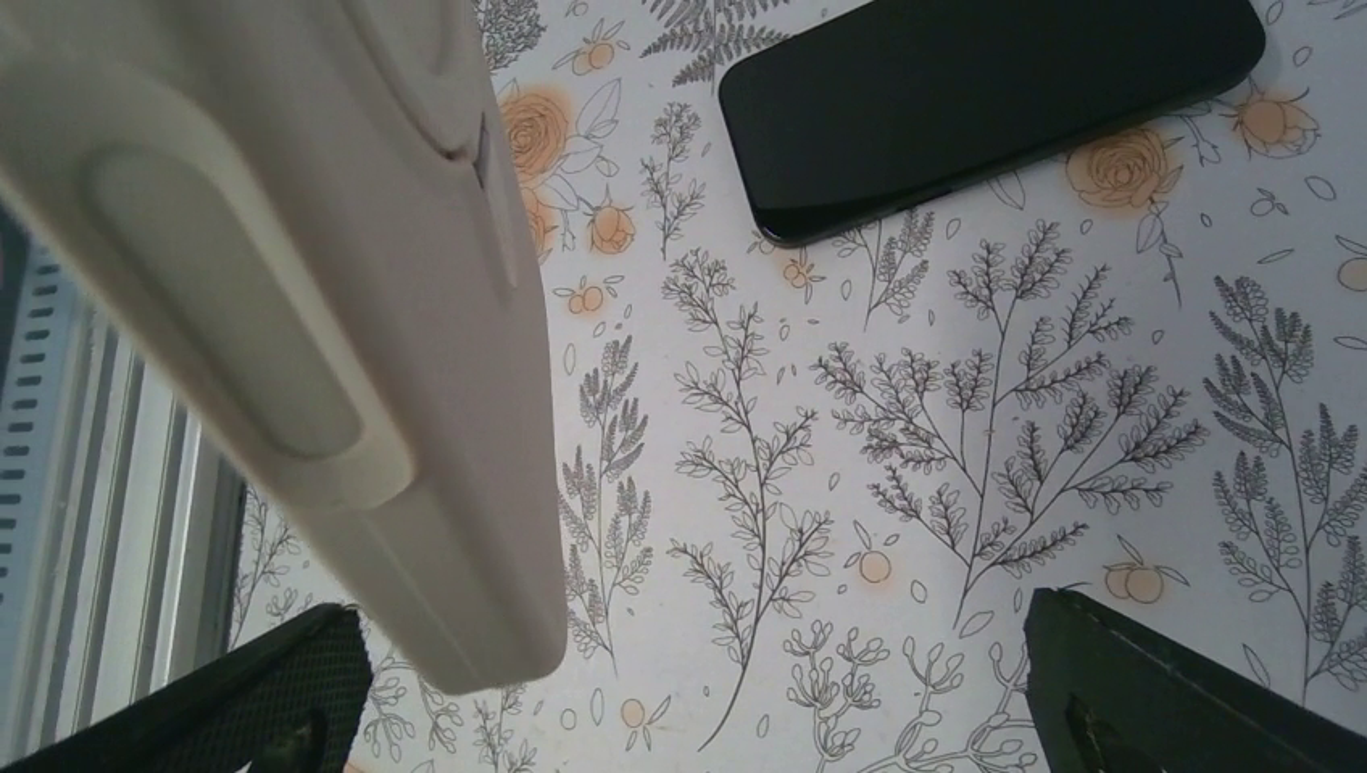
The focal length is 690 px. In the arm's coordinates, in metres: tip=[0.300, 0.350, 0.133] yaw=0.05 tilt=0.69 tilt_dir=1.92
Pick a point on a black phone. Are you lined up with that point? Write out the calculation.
Black phone: pixel (927, 92)
Where the gripper would land if lowered vertically: (800, 585)
Offset right in the picture ≈ 0.047 m
Offset up in the picture ≈ 0.150 m
Picture right, in the arm's axes = (cos(yaw), sin(yaw)) = (cos(0.05), sin(0.05)) = (0.999, 0.050)
Picture up, in the arm's axes = (-sin(yaw), cos(yaw)) = (-0.050, 0.999)
Move = offset right × picture right + offset up × picture up = 0.047 × (0.999, 0.050) + 0.150 × (-0.050, 0.999) = (0.039, 0.152) m
New position = tip + move = (0.300, 0.350) + (0.039, 0.152) = (0.339, 0.502) m
Distance to move = √(0.039² + 0.152²) = 0.157 m
Lined up (within 0.02 m)? 0.157 ≥ 0.02, so no
